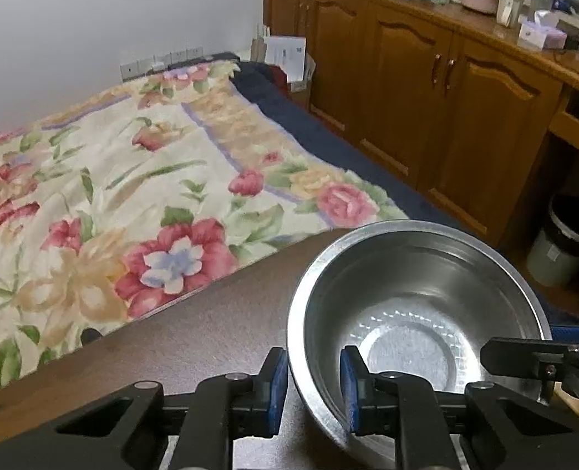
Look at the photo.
1. If you measured straight from point (199, 302) to point (534, 49) with a ruler, what would you get?
About 109.8 cm, straight-line.
2. what is distance of point (199, 302) to the camera
Estimated at 24.6 cm.
3. Find the distance between point (137, 184) and the camera.
About 76.4 cm from the camera.
4. Which is farther away in this picture, point (254, 356) or point (29, 151)?
Point (29, 151) is deeper.
5. does point (534, 49) sit further than 40 cm away from the lens
yep
6. Depth estimate for point (26, 73), please.
About 138.6 cm from the camera.
